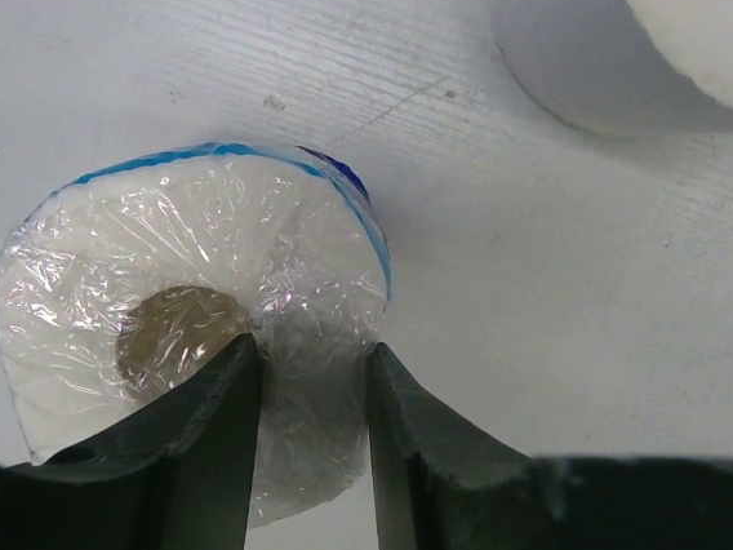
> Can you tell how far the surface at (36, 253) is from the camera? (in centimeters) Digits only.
13.6
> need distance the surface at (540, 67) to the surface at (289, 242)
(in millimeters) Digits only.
119
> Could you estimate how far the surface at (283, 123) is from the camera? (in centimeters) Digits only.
23.2
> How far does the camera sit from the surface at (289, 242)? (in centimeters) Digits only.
14.1
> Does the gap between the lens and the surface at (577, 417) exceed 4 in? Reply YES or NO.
YES
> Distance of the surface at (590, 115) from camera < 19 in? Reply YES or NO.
YES
